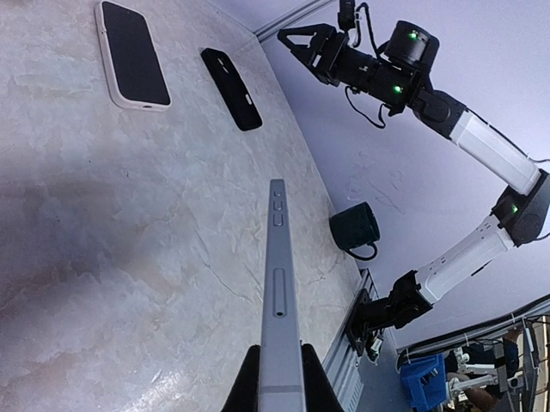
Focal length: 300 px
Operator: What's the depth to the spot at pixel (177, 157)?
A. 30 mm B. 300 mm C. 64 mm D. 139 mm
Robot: B
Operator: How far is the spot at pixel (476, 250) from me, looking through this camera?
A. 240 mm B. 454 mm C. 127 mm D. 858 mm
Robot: B
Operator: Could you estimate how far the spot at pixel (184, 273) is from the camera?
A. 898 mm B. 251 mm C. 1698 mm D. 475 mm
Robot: B
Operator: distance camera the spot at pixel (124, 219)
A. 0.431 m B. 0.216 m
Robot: B
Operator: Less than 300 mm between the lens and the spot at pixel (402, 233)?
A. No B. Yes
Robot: A
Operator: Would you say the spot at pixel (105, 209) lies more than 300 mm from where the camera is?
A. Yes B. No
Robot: B
